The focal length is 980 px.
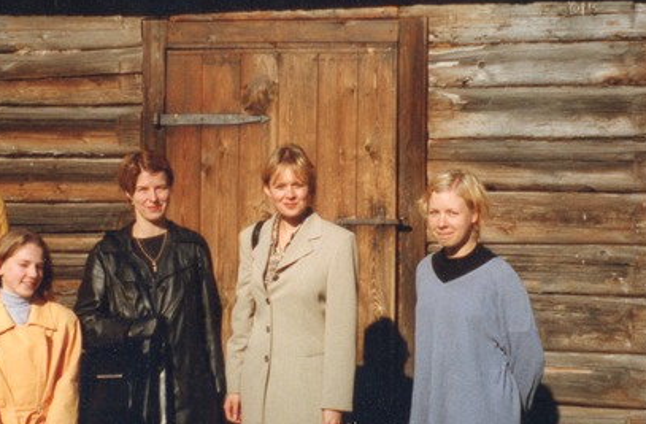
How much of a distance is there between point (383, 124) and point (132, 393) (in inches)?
84.6

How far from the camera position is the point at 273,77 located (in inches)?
215

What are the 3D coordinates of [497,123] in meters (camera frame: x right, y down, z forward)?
(0.94, -0.48, 5.30)

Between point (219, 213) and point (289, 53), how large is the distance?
0.98m

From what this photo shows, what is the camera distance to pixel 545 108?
5256mm

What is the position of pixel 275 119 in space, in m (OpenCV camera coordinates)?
(-0.26, -0.51, 5.45)

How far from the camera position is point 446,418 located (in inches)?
141

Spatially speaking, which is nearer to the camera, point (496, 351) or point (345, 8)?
point (496, 351)

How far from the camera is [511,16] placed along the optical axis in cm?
530

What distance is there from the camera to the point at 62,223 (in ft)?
19.0

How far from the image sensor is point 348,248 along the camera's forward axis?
12.8ft

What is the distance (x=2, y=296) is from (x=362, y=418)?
7.56 ft

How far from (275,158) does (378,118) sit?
156cm

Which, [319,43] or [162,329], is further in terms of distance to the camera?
[319,43]

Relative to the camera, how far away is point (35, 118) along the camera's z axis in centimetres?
580

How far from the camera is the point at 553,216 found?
5.28 meters

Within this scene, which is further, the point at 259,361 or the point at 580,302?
the point at 580,302

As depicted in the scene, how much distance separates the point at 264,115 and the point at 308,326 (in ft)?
6.01

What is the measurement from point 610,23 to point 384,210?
1.56 m

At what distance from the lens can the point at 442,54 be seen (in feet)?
17.6

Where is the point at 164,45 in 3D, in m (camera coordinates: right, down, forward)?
(-0.91, -0.96, 5.62)
